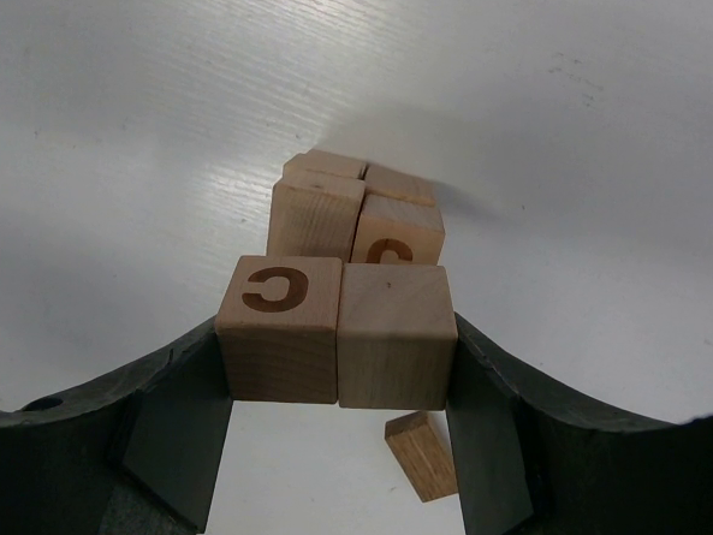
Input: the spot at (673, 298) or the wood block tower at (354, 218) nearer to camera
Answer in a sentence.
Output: Between the spot at (673, 298) and the wood block tower at (354, 218), the one more in the foreground is the wood block tower at (354, 218).
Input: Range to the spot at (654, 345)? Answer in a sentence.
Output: From the viewpoint of this photo, the spot at (654, 345) is 26.5 centimeters away.
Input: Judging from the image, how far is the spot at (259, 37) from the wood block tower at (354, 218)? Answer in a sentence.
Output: Going straight from the spot at (259, 37) to the wood block tower at (354, 218) covers 12.1 centimeters.
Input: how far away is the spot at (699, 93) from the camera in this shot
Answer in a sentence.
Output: The z-distance from the camera to the spot at (699, 93) is 21.4 centimeters.
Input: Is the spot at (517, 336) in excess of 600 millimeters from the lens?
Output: Nope.
